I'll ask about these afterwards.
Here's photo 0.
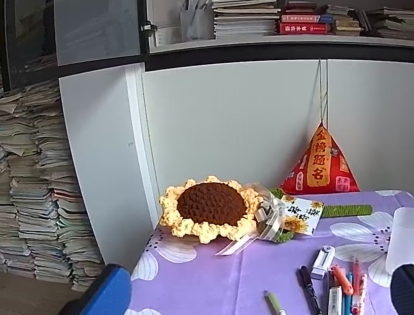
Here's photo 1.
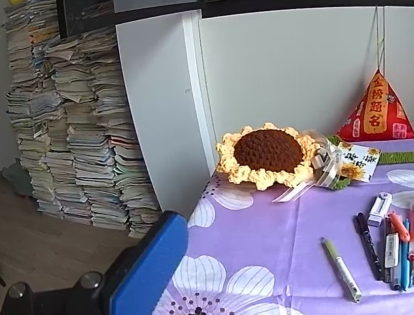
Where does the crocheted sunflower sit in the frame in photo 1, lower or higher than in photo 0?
higher
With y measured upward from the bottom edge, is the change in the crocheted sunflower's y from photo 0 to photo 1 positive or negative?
positive
